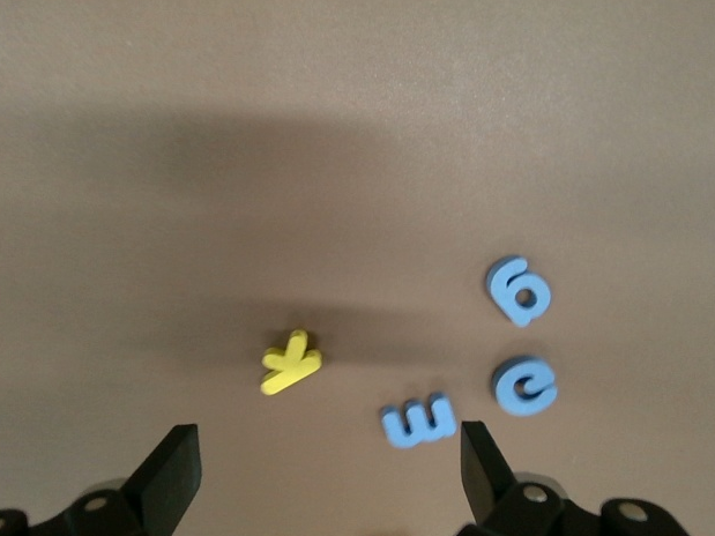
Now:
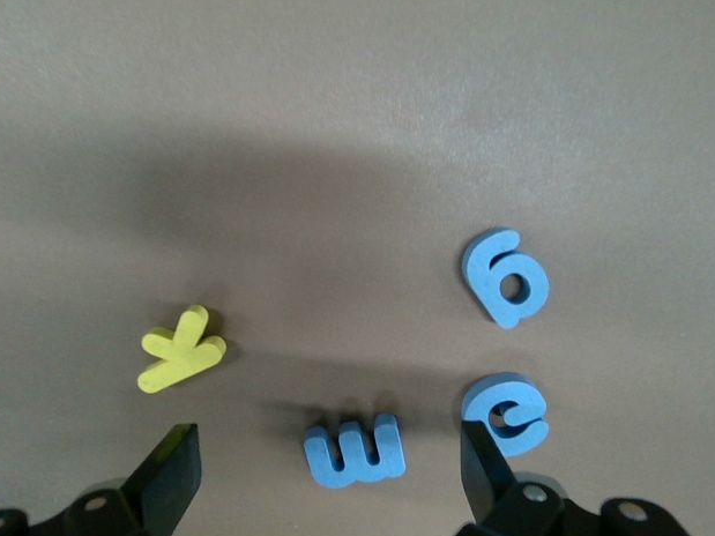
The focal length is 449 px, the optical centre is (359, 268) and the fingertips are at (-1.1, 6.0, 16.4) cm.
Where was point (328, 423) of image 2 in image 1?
[397, 403]
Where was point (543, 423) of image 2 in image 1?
[553, 389]
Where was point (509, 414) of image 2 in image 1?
[528, 385]
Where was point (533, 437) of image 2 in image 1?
[546, 400]
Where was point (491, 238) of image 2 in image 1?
[506, 265]
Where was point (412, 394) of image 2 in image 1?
[457, 376]
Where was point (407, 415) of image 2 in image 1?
[454, 391]
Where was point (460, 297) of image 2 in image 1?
[486, 306]
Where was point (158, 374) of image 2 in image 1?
[277, 381]
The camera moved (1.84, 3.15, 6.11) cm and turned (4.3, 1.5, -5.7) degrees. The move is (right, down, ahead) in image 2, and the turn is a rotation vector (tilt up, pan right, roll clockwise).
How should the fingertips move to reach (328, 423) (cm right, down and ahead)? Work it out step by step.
Same point in image 1: (397, 403)
Lens distortion: small
Without the rotation = (397, 403) rotated by (-4.3, -1.5, 5.7) degrees = (370, 443)
Disparity in x = 370 − 328 = 42 px
Pixels from centre = 370 − 359 = 11 px
Depth = (focal length × move right − pixels from centre × move ahead) / disparity = (449 × 1.84 − 11 × 6.11) / 42 = (826.16 − 67.21) / 42 = 758.95 / 42 = 18.1 cm
Right of the camera = (x − centre x) × depth / focal length = (328 − 359) × 18.1 / 449 = -1.2 cm
Down from the camera = (y − centre y) × depth / focal length = (423 − 268) × 18.1 / 449 = 6.2 cm
Offset = (right, down, depth) − fingertips = (-1.2, 6.2, 18.1) − (-1.1, 6.0, 16.4) = (-0.1, 0.2, 1.7) cm
If I closed now, would that point be between the fingertips? no
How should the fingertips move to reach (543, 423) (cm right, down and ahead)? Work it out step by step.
Same point in image 1: (553, 389)
Lens distortion: small
Without the rotation = (553, 389) rotated by (-4.3, -1.5, 5.7) degrees = (529, 443)
Disparity in y = 443 − 423 = 20 px
Pixels from centre = 443 − 268 = 175 px
Depth = (focal length × move down − pixels from centre × move ahead) / disparity = (449 × 3.15 − 175 × 6.11) / 20 = (1414.35 − 1069.25) / 20 = 345.1 / 20 = 17.3 cm
Right of the camera = (x − centre x) × depth / focal length = (543 − 359) × 17.3 / 449 = 7.1 cm
Down from the camera = (y − centre y) × depth / focal length = (423 − 268) × 17.3 / 449 = 6.0 cm
Offset = (right, down, depth) − fingertips = (7.1, 6.0, 17.3) − (-1.1, 6.0, 16.4) = (8.2, 0.0, 0.9) cm
If I closed now, would that point be between the fingertips? no
